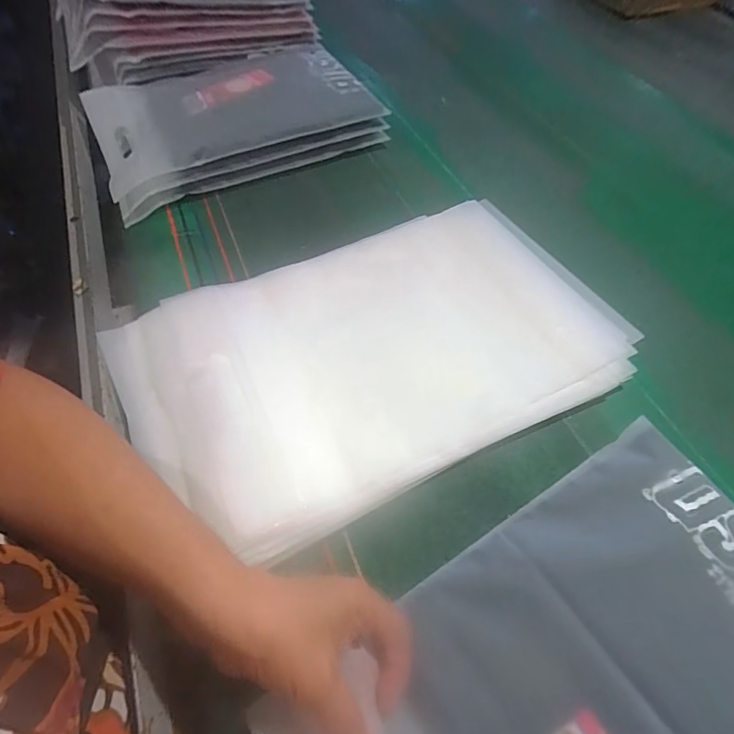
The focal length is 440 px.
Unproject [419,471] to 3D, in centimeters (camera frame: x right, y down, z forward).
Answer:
(4.2, 8.4, 35.5)

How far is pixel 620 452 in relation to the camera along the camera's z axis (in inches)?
14.27

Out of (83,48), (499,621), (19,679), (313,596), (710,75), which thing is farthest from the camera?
(710,75)

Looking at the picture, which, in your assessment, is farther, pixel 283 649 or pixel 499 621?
pixel 499 621

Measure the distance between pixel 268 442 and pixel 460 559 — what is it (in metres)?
0.169

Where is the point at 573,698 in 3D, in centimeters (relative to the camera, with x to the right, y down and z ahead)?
(12.5, 20.1, 26.7)

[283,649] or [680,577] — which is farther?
[680,577]

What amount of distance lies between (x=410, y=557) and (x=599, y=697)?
0.138 metres

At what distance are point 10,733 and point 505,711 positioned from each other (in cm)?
25.2

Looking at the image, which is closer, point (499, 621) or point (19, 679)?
point (19, 679)

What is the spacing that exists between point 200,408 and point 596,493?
1.062ft

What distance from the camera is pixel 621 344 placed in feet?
1.390

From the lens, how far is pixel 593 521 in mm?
330

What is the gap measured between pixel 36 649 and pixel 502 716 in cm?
25.5

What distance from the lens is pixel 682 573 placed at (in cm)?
30.4

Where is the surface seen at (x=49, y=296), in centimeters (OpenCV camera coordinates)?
(-123.2, -27.4, 171.1)

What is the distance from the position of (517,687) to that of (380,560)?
112mm

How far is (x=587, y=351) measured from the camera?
16.27 inches

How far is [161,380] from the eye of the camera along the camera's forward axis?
1.270ft

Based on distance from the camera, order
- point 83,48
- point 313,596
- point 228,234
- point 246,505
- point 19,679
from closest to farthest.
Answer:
point 19,679
point 313,596
point 246,505
point 228,234
point 83,48

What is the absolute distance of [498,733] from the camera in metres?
0.258

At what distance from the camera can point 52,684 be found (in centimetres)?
21.3

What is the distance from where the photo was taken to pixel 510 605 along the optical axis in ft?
0.963
